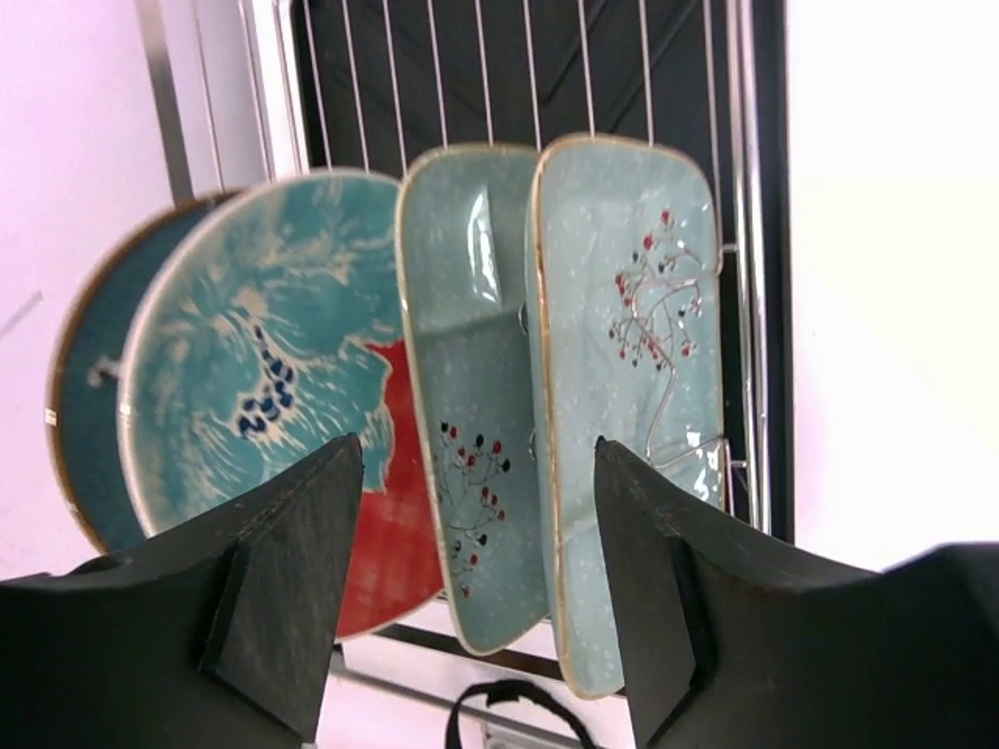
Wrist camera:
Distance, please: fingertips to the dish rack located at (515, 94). 11.0 inches
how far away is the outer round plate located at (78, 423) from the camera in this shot 9.6 inches
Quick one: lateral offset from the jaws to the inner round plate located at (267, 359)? 3.8 inches to the left
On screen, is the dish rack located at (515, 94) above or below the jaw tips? above
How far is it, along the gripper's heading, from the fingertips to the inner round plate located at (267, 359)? 3.8 inches
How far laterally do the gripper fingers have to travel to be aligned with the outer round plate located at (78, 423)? 6.5 inches to the left
